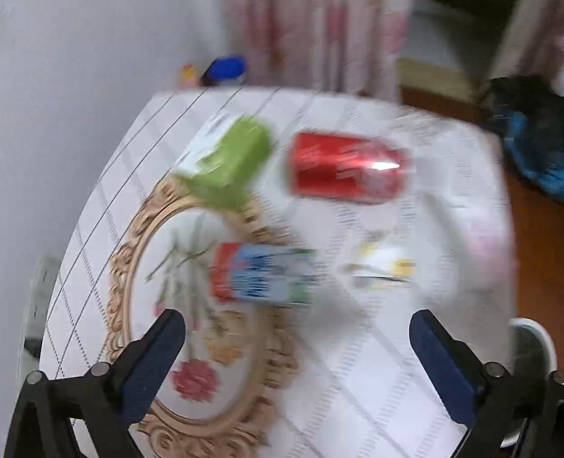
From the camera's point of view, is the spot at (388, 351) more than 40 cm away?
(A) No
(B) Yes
A
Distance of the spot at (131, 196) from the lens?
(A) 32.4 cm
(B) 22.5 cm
A
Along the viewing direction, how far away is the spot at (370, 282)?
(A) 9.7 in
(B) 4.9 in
A
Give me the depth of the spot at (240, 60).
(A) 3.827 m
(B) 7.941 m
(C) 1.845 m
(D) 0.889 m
D
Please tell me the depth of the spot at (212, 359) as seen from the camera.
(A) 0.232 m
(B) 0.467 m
A
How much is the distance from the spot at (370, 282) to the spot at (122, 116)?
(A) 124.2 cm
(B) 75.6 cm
B
